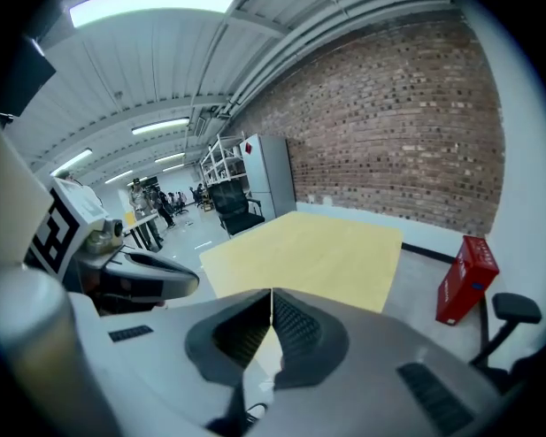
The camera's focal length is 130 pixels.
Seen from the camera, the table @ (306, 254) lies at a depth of 40 centimeters.
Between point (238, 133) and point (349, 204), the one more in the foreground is point (349, 204).
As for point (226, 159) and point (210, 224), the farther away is point (210, 224).
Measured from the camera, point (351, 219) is 162 centimeters away.
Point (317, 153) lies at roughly 166 centimeters from the camera.
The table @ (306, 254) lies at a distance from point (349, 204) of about 150 centimeters.
